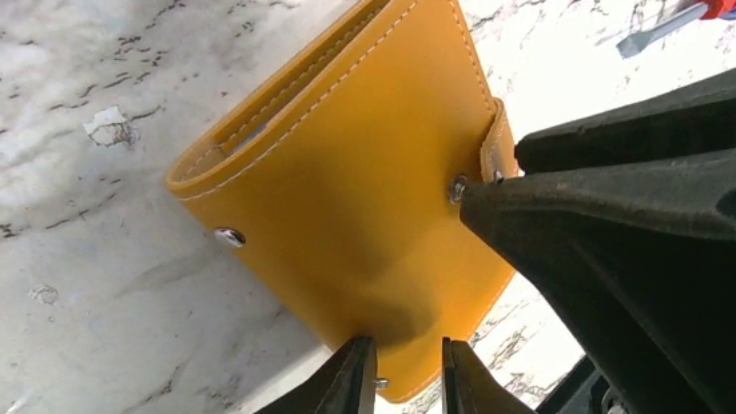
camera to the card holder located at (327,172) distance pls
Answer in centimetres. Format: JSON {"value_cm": 11.4}
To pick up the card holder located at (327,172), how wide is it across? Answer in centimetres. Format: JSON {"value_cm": 7.9}
